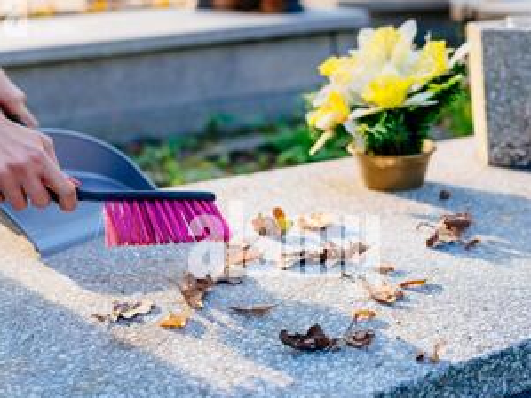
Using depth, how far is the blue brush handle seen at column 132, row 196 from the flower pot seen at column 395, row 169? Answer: 41 cm.
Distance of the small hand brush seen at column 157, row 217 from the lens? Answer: 144 cm.
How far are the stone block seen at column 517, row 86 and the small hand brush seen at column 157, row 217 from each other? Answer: 57 cm.
